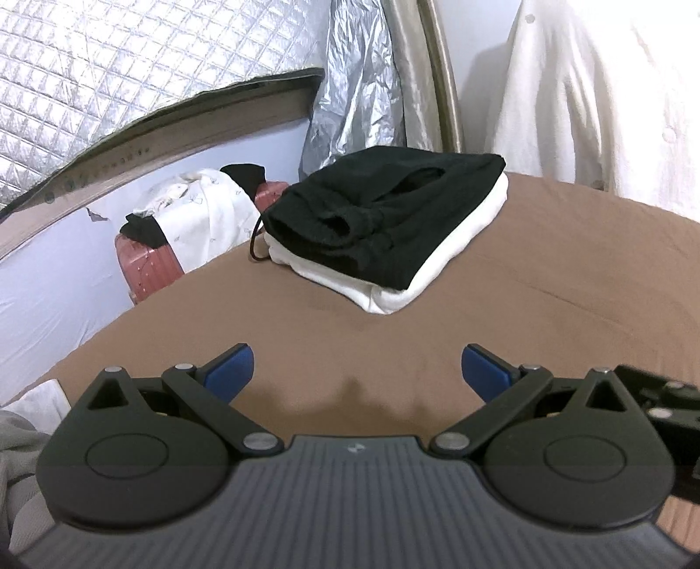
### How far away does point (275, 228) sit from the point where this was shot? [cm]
50.5 centimetres

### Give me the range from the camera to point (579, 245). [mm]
439 millimetres

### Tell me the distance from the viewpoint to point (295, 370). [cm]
36.2 centimetres

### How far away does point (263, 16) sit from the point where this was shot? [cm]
66.7 centimetres

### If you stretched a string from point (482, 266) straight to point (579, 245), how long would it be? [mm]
186 millimetres

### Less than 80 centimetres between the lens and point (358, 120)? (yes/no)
No

